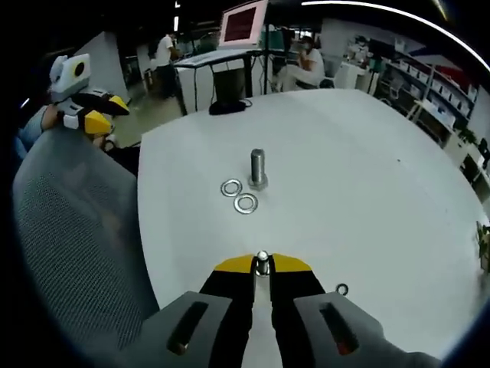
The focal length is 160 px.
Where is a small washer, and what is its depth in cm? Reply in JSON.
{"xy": [246, 211], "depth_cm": 23.8}
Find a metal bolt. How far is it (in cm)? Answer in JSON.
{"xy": [257, 180], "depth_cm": 25.2}
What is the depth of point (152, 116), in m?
2.281
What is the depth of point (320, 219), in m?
0.225
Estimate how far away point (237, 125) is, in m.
0.401
